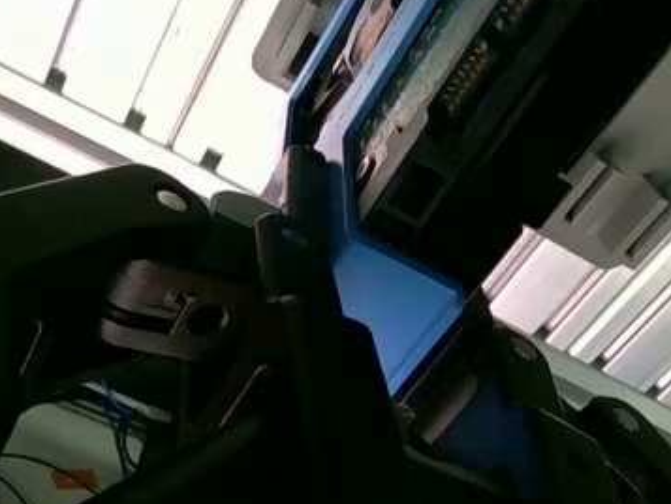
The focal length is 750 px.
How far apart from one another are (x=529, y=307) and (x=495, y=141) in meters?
0.282

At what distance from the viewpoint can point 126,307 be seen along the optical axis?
106mm

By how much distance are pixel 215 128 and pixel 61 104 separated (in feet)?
0.241

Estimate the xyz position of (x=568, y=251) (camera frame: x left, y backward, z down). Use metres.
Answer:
(-0.116, -0.374, 0.000)

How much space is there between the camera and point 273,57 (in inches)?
12.84

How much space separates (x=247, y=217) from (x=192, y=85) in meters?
0.236

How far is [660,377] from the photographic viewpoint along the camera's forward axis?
416 mm

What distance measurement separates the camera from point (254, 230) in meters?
0.119

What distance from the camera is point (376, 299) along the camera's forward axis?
139mm

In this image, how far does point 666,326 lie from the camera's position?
400 millimetres

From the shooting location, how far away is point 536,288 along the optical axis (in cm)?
39.1

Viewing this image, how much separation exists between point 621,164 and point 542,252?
58mm

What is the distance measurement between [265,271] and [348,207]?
0.039 m

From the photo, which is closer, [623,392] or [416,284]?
[416,284]

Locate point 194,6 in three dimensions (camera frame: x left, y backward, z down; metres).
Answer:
(0.062, -0.327, -0.107)

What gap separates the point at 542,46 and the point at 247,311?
64mm

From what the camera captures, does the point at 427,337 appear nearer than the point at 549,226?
Yes

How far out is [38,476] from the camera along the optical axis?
1433mm

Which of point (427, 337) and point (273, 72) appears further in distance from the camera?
point (273, 72)

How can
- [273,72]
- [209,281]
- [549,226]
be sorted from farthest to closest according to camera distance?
[549,226], [273,72], [209,281]

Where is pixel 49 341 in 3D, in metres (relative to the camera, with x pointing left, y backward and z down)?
(0.038, -0.097, 0.012)

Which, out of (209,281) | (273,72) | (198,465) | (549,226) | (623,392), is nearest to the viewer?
(198,465)

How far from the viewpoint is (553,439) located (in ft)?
0.326
